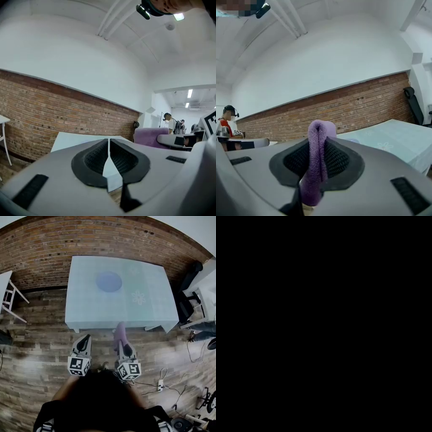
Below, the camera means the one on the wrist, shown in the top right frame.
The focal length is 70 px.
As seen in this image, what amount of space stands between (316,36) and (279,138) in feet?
6.95

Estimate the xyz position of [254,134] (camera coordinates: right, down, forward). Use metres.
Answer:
(-1.919, 0.790, 1.490)

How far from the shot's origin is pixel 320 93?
101.0 cm

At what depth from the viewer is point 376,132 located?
735 millimetres

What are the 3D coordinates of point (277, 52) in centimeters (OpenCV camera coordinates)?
(-102.4, -122.2, 115.7)

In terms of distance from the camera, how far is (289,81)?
3.552 ft

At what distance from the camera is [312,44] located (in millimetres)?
1000

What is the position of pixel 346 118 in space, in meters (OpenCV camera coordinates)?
(0.324, 0.157, 1.054)

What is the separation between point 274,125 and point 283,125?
0.908ft

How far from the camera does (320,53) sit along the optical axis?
3.201ft

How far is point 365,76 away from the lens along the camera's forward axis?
2.832 ft

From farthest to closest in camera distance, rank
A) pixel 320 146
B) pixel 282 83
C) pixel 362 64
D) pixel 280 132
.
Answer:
pixel 280 132 > pixel 282 83 > pixel 362 64 > pixel 320 146

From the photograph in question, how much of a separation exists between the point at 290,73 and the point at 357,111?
4.084 feet

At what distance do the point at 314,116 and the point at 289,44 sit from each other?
1.55 m

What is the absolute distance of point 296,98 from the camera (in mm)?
1058

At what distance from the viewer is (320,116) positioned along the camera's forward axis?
1.13 meters

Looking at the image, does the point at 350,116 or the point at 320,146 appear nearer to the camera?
the point at 320,146

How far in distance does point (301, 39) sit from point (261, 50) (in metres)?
1.33

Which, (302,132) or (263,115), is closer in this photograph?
(302,132)

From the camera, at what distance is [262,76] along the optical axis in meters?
1.23

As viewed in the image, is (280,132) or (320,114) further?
(280,132)

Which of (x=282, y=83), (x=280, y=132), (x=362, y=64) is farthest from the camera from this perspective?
(x=280, y=132)

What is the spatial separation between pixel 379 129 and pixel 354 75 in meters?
0.76
